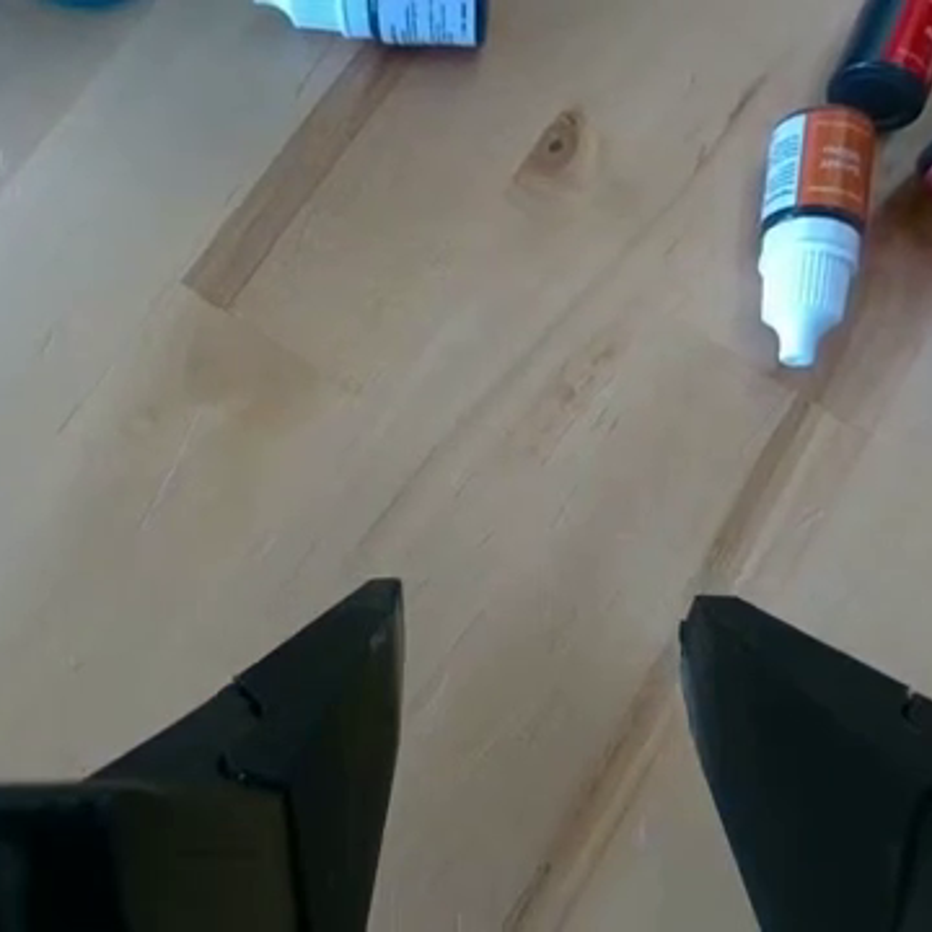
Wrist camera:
Operator: Should the end effector go left or right so it's aligned with the orange-labelled bottle at pixel (x=821, y=223)?
Robot: right
Operator: Gripper frame: the orange-labelled bottle at pixel (x=821, y=223)'s up/down offset from the tool axis?
Robot: 4.6 cm up
Operator: Find the distance between the orange-labelled bottle at pixel (x=821, y=223) and the camera.
Robot: ~15.2 cm
